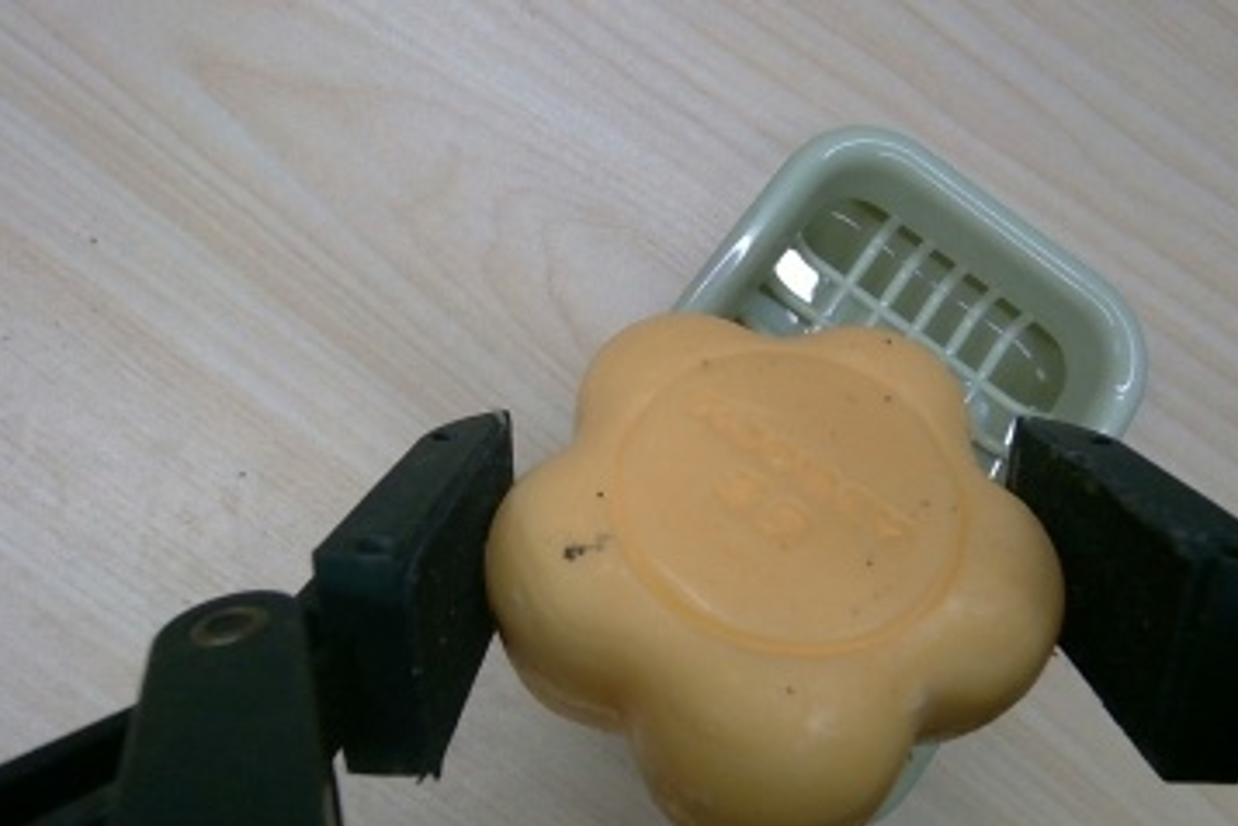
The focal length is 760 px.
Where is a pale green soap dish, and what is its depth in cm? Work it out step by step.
Location: (1087, 327)
Edges: (753, 202), (1136, 406)
Size in the image = sqrt((1136 - 753)^2 + (406 - 202)^2) = 434 px
Real size ≈ 8.9 cm
Distance = focal length * real size / size in the image = 760 * 8.9 / 434 = 15.6 cm
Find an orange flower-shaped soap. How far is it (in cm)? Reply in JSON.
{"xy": [775, 557], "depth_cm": 6.9}
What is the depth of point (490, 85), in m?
0.177
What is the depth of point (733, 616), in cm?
6.6
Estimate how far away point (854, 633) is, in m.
0.067
